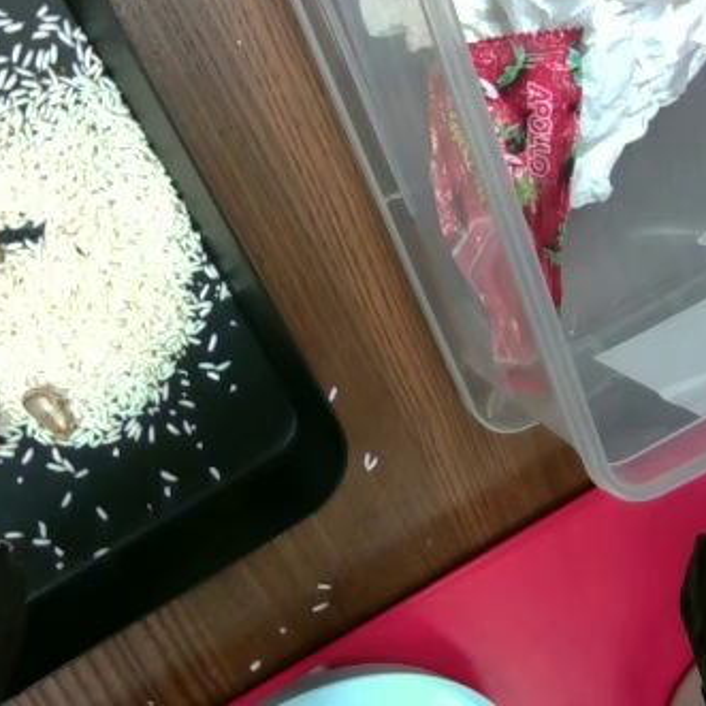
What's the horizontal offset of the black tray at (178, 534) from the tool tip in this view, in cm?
Left by 7 cm.
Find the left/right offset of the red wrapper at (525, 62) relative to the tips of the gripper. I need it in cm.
Right by 6 cm.
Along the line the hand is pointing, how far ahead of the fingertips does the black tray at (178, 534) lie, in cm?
About 14 cm.
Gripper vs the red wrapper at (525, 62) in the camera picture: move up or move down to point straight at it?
Up.
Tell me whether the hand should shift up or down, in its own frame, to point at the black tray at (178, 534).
Down.
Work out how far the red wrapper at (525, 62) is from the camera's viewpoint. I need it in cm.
About 25 cm.
